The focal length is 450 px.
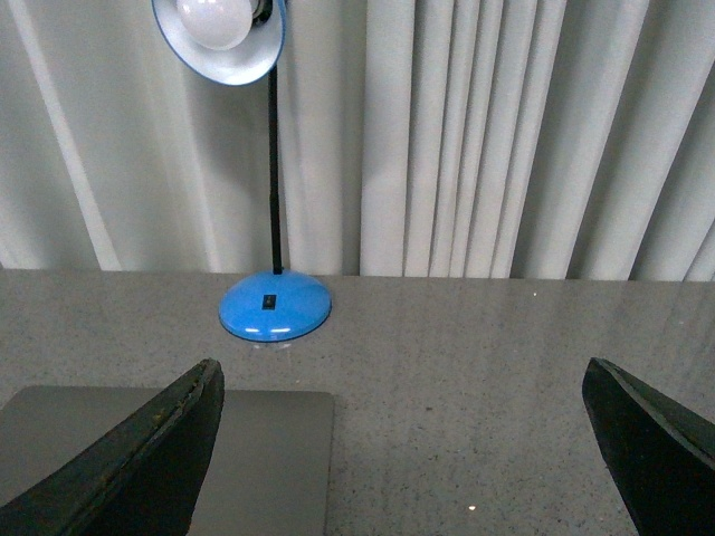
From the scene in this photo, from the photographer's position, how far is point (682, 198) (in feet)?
1.876

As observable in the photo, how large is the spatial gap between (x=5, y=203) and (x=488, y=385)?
0.657 m

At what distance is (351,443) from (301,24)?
422 millimetres

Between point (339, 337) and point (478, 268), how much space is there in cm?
23.9

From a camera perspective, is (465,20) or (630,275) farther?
(630,275)

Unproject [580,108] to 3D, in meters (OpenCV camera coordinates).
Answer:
(0.260, -0.193, 0.517)

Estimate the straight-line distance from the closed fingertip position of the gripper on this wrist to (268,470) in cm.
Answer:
30.8

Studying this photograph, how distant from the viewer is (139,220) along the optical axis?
2.075ft

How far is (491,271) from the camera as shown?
63.9 centimetres

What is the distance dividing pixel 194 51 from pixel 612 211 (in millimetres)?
538

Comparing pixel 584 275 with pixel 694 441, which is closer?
pixel 694 441

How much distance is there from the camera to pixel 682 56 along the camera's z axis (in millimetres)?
474

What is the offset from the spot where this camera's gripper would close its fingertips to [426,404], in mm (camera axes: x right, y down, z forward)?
(58, 105, 332)

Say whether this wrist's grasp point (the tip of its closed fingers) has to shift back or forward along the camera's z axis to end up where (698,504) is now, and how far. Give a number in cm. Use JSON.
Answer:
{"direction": "back", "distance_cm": 3.0}

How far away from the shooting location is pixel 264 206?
644 millimetres

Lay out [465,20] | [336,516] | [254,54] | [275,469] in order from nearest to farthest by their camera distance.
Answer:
[336,516]
[275,469]
[254,54]
[465,20]

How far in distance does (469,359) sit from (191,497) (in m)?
0.435

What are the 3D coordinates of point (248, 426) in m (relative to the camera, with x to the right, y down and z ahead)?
(-0.099, 0.138, 0.402)

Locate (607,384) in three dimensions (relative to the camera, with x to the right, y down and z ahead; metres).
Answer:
(0.052, 0.023, 0.093)

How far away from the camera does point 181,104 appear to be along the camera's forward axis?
517 mm

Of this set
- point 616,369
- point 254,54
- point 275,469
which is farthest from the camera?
point 254,54

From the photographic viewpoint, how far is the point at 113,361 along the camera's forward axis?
0.483m

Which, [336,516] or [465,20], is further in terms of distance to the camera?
[465,20]

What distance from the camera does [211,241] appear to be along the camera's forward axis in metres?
0.622

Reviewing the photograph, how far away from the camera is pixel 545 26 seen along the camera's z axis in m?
0.451

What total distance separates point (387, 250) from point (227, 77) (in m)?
0.306

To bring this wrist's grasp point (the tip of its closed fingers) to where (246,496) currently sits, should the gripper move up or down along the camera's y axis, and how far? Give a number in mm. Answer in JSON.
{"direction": "down", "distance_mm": 151}
